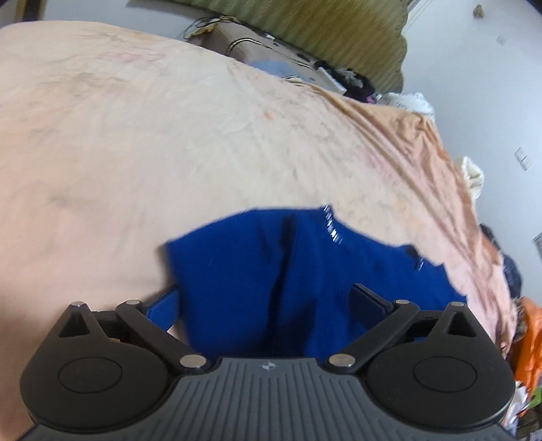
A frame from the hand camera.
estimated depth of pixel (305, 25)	1018 millimetres.
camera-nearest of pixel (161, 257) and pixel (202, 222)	Pixel (161, 257).
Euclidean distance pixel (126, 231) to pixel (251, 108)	245 millimetres.
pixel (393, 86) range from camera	1665 millimetres.
